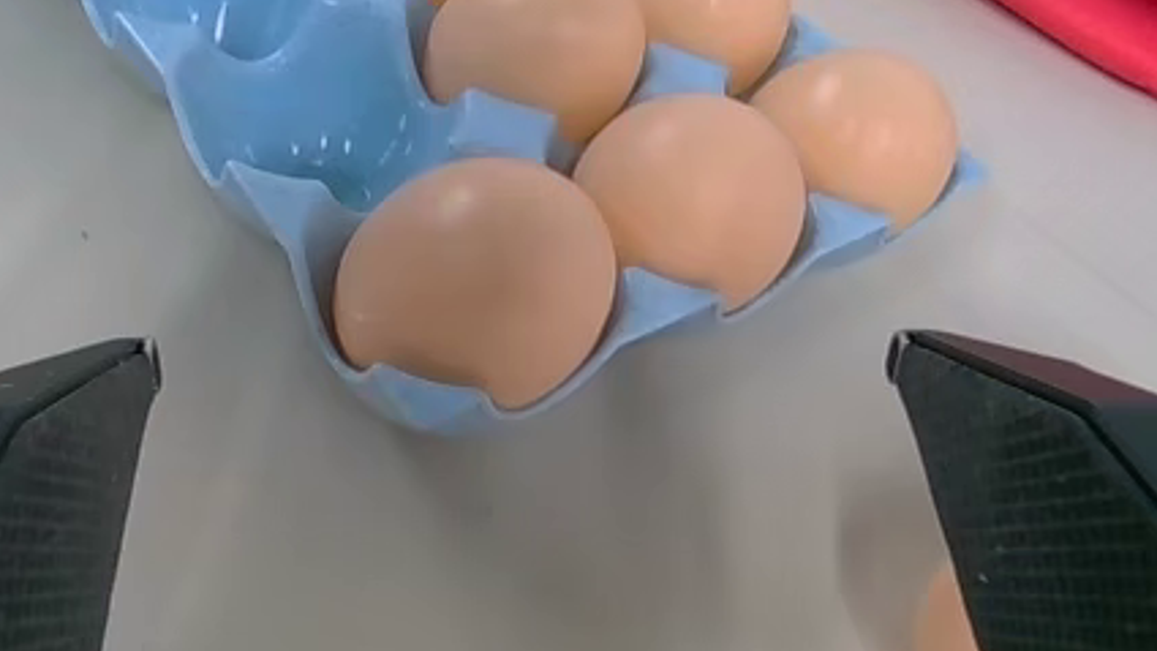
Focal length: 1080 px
**width of the tan egg at <477, 276>? Use meters. Tell me briefly.**
Something like 0.041 m.

**how far away is the light-blue egg carton at <284, 69> from the camera in this shot
Use meters. Tell me briefly.**
0.214 m or so.

**depth of the tan egg at <477, 276>
Use meters. Tell me briefly.**
Approximately 0.156 m.

**In the actual world, the tan egg at <477, 276> is how far from the light-blue egg carton at <284, 69>? Use meters. Tell me briefly.**
Best guess: 0.081 m.

